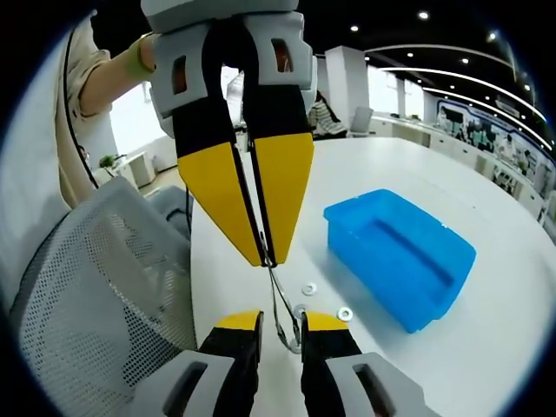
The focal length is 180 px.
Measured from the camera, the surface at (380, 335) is 13 cm away.
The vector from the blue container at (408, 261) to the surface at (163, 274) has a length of 31 cm.
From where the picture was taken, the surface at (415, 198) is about 31 cm away.
